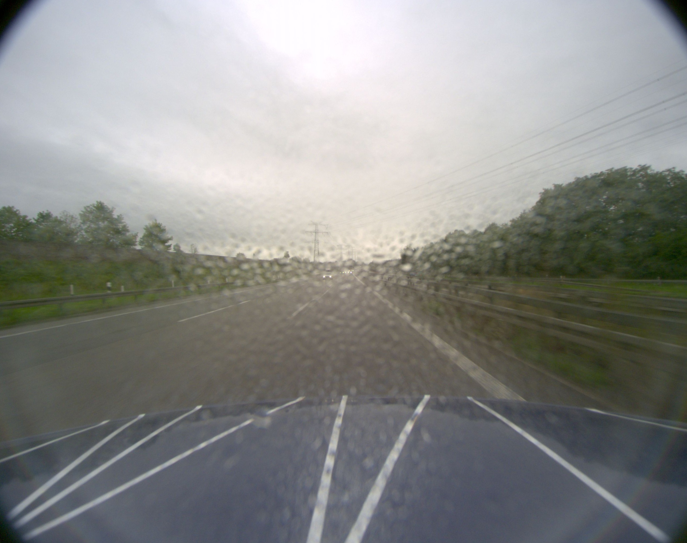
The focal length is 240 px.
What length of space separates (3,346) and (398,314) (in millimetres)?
11309

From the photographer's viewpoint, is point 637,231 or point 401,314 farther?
point 637,231

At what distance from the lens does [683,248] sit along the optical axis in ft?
91.1

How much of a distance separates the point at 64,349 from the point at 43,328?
4.53 m

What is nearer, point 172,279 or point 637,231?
point 172,279

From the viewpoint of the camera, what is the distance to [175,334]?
7.06m

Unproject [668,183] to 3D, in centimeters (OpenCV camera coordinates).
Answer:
(4994, -1345, 3707)

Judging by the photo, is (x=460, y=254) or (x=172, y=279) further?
(x=460, y=254)

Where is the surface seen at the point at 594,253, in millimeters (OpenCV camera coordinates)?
(39449, -2828, 37938)

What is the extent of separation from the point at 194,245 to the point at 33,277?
95.2 ft

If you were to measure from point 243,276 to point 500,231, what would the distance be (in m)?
58.9

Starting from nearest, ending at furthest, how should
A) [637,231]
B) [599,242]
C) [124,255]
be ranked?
[124,255] < [599,242] < [637,231]

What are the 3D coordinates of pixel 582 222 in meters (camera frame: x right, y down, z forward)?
(40.94, -8.28, 41.42)

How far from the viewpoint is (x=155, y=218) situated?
48.0 meters

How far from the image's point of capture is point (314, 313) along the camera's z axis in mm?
9878

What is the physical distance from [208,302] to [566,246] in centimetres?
5308

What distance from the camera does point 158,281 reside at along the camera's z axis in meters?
33.5

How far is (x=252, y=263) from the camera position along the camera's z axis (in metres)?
65.9

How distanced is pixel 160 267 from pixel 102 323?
3279 centimetres

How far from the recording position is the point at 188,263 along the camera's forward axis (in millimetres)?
43254

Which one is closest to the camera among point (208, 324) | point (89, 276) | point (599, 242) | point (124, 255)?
point (208, 324)

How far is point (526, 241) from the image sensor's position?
153 feet

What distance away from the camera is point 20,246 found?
24.1 m
